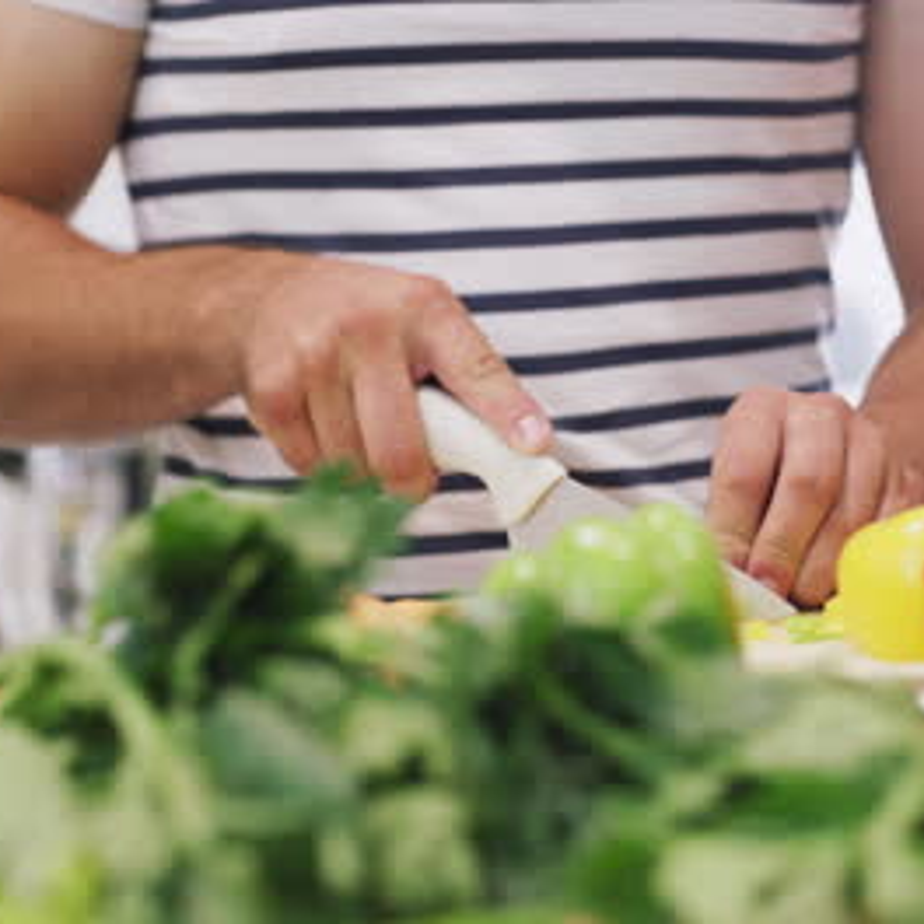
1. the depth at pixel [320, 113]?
1.61 m
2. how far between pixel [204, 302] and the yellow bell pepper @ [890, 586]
0.47 m
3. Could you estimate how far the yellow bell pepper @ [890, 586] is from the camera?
1.19 m
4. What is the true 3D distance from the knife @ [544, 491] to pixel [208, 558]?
0.37 m
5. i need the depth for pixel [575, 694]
0.94 m
